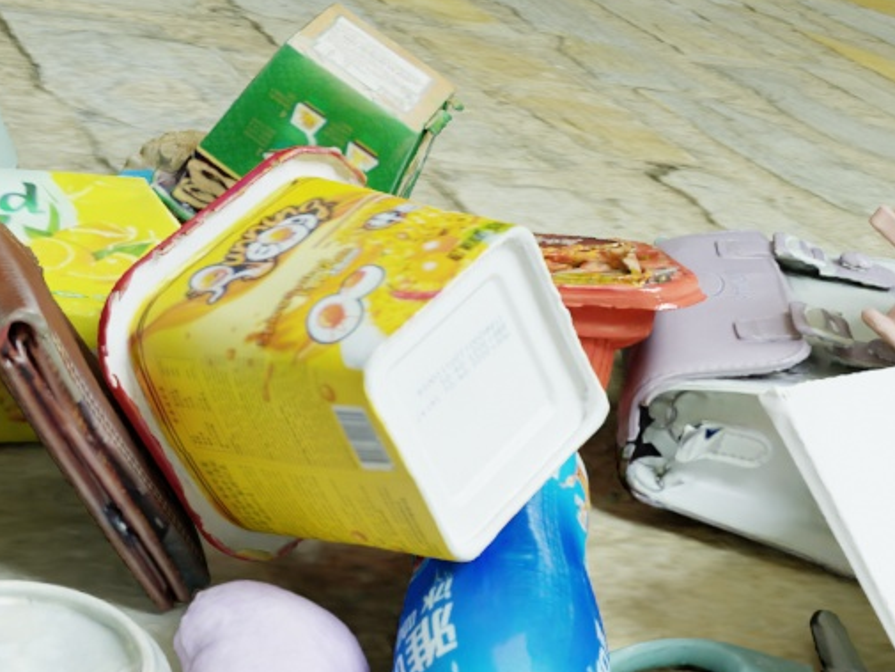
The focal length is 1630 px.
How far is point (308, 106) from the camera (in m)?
0.774
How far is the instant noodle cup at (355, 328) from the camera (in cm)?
51.3
